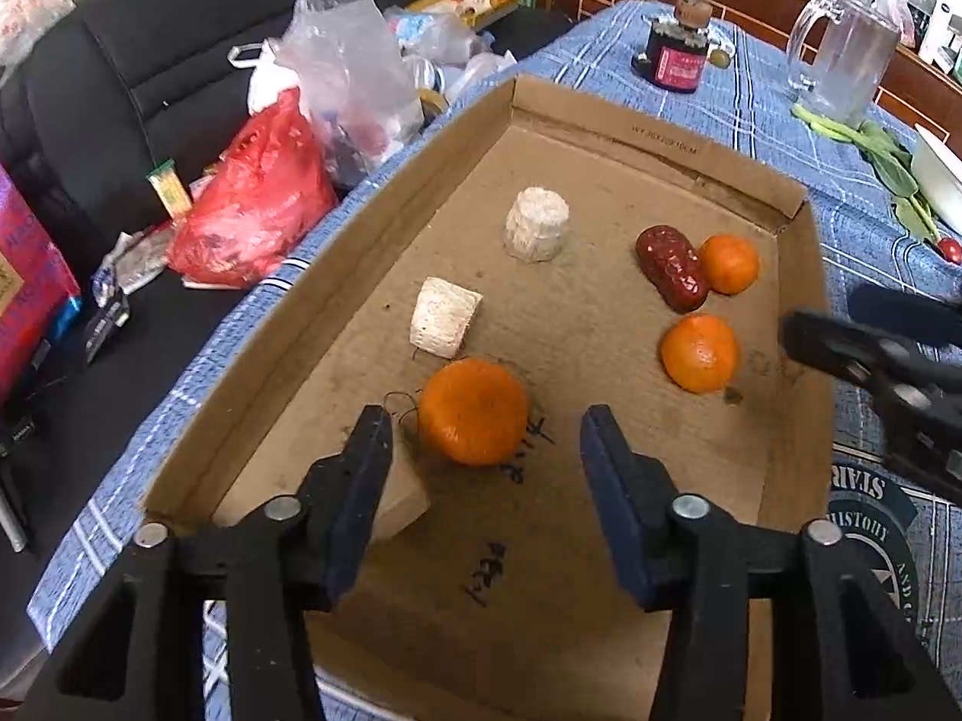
<question>To make the orange at [470, 407] bump the small bottle at [678, 46] by a sideways shove, should the shove go leftward or rightward, as the camera sees it?</question>
<answer>rightward</answer>
<question>Looking from the camera, on which side of the orange at [470, 407] would you fail to find the small bottle at [678, 46], right or left?</question>
<answer>left</answer>
<question>If the photo were flipped upside down, which of the orange at [470, 407] or the small bottle at [678, 46] would end up nearer the top edge?</question>
<answer>the orange</answer>
